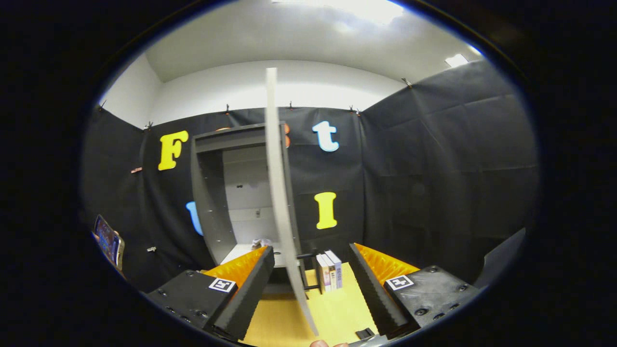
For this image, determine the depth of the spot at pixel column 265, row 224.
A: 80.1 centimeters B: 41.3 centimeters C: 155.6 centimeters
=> A: 80.1 centimeters
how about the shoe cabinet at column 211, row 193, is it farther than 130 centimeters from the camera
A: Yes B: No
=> B: No
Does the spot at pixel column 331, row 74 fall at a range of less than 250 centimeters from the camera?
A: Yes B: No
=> A: Yes
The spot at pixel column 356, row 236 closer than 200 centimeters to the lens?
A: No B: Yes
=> B: Yes
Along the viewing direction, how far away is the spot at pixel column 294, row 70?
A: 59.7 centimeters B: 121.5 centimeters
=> B: 121.5 centimeters
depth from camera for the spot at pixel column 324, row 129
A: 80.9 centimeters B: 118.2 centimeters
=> B: 118.2 centimeters
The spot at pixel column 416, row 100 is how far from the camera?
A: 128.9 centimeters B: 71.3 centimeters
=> B: 71.3 centimeters
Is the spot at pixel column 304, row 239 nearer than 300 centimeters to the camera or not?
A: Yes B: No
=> A: Yes
